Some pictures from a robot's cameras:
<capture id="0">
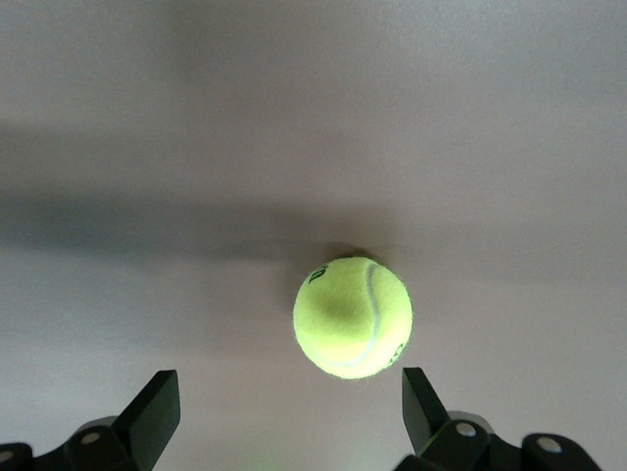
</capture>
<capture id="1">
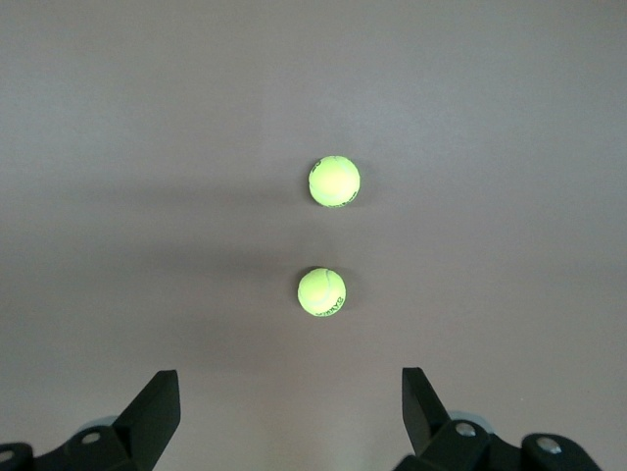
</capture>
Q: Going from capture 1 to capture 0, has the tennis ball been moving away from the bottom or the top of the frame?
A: The top.
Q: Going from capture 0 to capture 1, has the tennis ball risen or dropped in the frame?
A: Risen.
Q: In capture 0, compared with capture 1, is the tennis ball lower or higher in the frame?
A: Lower.
